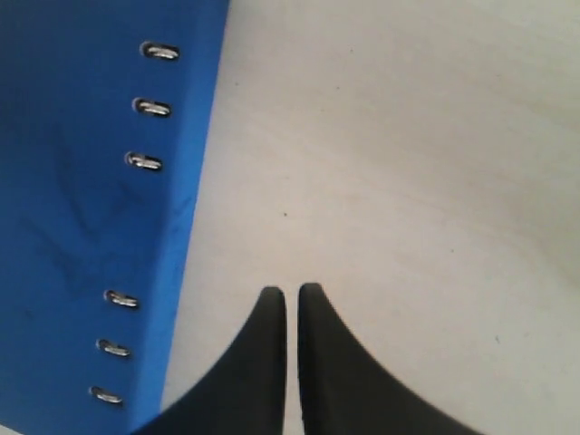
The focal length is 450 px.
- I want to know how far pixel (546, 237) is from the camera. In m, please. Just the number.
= 0.153
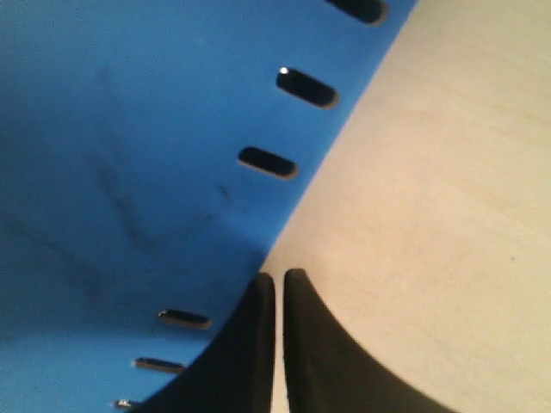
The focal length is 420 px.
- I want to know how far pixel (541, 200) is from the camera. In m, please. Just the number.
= 0.105
